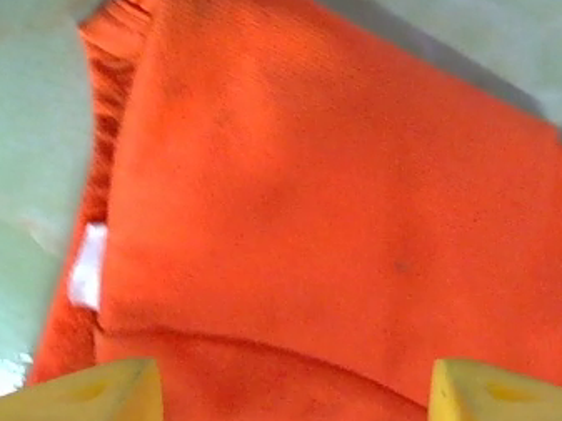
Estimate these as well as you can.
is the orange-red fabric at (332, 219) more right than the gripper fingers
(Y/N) Y.
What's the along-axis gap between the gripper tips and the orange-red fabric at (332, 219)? 3.3 in.
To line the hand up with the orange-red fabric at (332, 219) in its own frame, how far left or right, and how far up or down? Right by 0.4 in, then down by 1.4 in.
